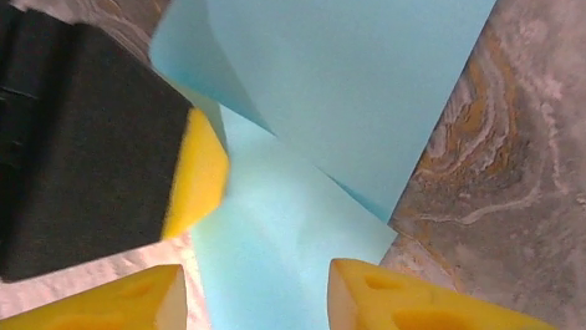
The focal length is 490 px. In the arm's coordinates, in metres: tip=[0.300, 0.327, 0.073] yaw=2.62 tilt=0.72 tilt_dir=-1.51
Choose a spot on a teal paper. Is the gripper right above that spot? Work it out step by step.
Teal paper: at (266, 249)
Going straight down, the gripper lands at: (339, 245)
Offset right in the image ≈ -0.023 m
Offset up in the image ≈ -0.003 m
Image right, in the arm's axes = (cos(yaw), sin(yaw)) = (cos(2.62), sin(2.62)) = (-0.867, 0.498)
Image up, in the arm's axes = (-sin(yaw), cos(yaw)) = (-0.498, -0.867)
Move = offset right × image right + offset up × image up = -0.023 × (-0.867, 0.498) + (-0.003) × (-0.498, -0.867) = (0.021, -0.009) m
New position = tip + move = (0.300, 0.327) + (0.021, -0.009) = (0.321, 0.318) m
Distance to move = √(0.021² + (-0.009)²) = 0.023 m
Lined up (within 0.02 m)? 0.023 ≥ 0.02, so no
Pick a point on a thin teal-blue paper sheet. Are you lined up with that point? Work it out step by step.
Thin teal-blue paper sheet: at (327, 14)
Going straight down, the gripper lands at: (339, 245)
Offset right in the image ≈ 0.001 m
Offset up in the image ≈ 0.069 m
Image right, in the arm's axes = (cos(yaw), sin(yaw)) = (cos(2.62), sin(2.62)) = (-0.867, 0.498)
Image up, in the arm's axes = (-sin(yaw), cos(yaw)) = (-0.498, -0.867)
Move = offset right × image right + offset up × image up = 0.001 × (-0.867, 0.498) + 0.069 × (-0.498, -0.867) = (-0.035, -0.059) m
New position = tip + move = (0.300, 0.327) + (-0.035, -0.059) = (0.265, 0.268) m
Distance to move = √((-0.035)² + (-0.059)²) = 0.069 m
Lined up (within 0.02 m)? 0.069 ≥ 0.02, so no
